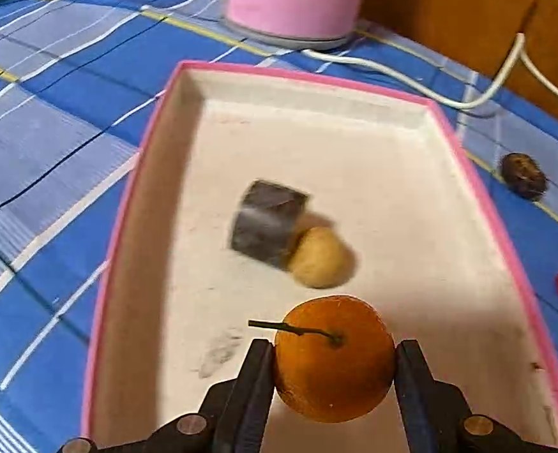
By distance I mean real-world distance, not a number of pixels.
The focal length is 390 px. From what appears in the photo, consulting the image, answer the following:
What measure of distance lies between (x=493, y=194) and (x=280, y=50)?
22.4 centimetres

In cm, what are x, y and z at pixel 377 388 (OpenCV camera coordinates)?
(2.7, 4.7, 10.3)

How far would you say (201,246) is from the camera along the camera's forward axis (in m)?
0.187

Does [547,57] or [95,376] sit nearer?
[95,376]

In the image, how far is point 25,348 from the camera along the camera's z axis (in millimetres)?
137

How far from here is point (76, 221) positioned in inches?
7.30

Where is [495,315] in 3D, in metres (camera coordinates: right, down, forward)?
(0.114, 0.047, 0.181)

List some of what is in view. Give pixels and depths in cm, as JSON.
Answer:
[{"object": "dark grey block", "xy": [267, 223], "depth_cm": 16.3}, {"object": "small yellowish fruit", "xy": [318, 256], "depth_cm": 16.6}, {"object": "pink-rimmed white tray", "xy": [421, 206], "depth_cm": 23.3}, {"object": "stem", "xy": [309, 330], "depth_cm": 10.5}]

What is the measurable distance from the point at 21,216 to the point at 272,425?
0.166 meters

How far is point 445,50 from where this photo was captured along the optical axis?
445 millimetres

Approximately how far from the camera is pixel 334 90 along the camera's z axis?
0.867 ft

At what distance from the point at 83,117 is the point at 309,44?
21.3 cm

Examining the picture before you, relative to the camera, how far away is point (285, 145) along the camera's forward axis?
9.77 inches

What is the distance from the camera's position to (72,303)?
6.13 inches

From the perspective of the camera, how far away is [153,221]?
7.29 inches

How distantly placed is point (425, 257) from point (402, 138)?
0.110 meters

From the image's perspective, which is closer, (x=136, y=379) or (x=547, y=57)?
(x=136, y=379)

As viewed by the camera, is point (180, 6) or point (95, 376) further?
point (180, 6)
